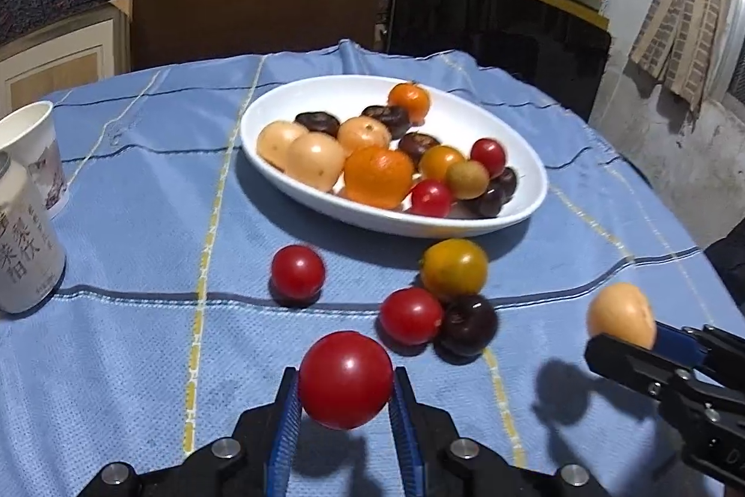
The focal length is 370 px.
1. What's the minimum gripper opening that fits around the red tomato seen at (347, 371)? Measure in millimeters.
~28 millimeters.
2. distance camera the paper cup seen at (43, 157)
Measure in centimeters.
~19.3 centimeters.
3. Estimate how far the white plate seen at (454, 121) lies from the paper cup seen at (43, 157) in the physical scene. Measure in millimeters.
~381 millimeters.
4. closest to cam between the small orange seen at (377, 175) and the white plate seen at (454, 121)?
The small orange.
